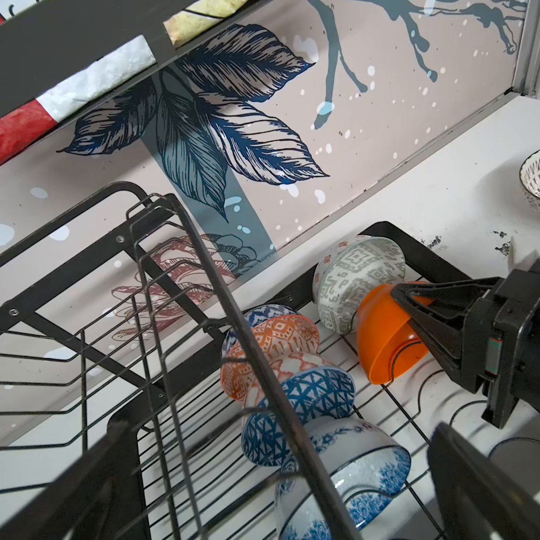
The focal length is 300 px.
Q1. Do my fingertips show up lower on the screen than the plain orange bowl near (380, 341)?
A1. yes

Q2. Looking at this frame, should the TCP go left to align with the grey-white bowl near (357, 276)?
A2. no

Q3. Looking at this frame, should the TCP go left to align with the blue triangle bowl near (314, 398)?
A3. no

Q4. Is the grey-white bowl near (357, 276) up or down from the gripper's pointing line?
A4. down

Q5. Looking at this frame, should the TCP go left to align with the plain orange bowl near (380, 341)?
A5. no

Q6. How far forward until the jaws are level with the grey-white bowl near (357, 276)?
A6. 22.5cm

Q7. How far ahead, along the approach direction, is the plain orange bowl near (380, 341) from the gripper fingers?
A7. 14.5cm

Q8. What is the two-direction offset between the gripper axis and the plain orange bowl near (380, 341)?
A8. 9.1cm right; 8.7cm down

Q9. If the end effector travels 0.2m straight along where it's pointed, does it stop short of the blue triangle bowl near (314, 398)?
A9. no

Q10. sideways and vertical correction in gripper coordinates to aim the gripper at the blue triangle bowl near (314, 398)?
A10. 3.4cm right; 12.5cm down

